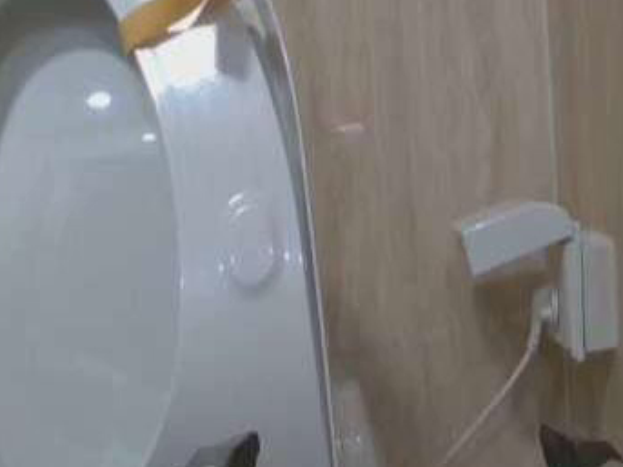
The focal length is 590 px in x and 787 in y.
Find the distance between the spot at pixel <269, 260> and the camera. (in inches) about 14.5 in
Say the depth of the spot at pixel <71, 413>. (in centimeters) about 43.8 cm
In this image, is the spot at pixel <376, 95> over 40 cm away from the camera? yes
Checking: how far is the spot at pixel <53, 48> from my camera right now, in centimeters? about 47.0 cm
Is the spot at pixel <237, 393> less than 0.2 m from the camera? no
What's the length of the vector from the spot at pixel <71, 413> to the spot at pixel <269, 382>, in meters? about 0.168 m
